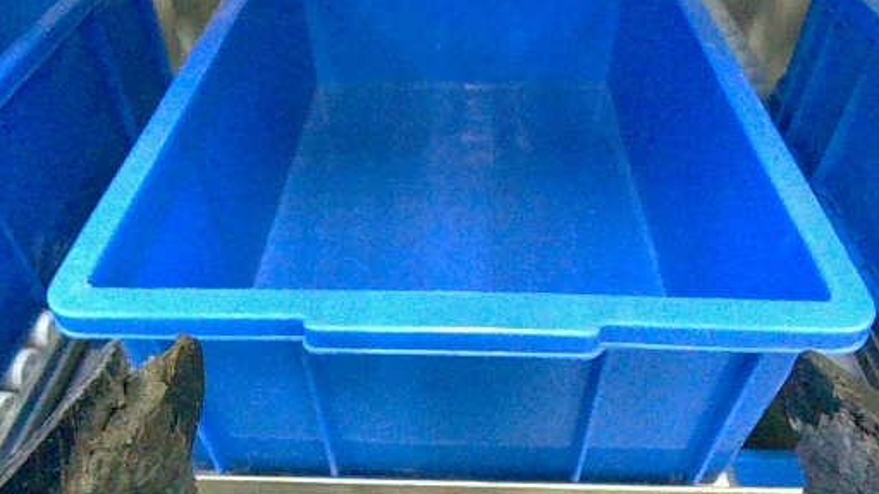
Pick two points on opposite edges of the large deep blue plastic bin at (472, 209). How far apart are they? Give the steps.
True size ≈ 34.7 cm
Edges: (104, 200), (814, 200)
Size in pixels = 814 - 104 = 710 px
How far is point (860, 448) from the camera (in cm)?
8.3
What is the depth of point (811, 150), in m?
0.61
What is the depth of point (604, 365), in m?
0.30
